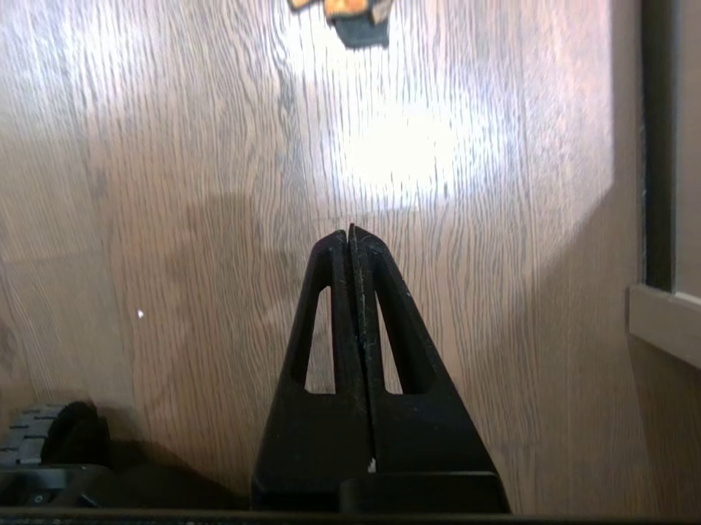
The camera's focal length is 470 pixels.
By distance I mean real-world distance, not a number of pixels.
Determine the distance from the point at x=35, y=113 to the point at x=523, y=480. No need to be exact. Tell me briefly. Roughly 75 centimeters in a straight line.
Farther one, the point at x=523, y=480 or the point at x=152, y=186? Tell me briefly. Probably the point at x=523, y=480.
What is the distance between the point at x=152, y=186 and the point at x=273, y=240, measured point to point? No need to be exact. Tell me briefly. approx 15 centimeters
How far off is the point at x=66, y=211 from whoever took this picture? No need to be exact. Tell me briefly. 53 centimeters from the camera.
